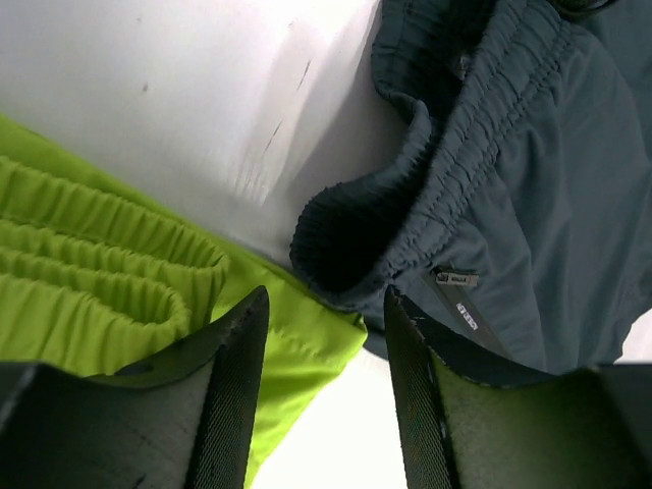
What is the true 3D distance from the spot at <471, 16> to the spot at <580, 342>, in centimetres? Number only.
27.4
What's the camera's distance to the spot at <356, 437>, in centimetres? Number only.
23.1
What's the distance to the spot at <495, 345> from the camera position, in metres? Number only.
0.233
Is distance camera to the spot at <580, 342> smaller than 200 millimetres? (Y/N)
N
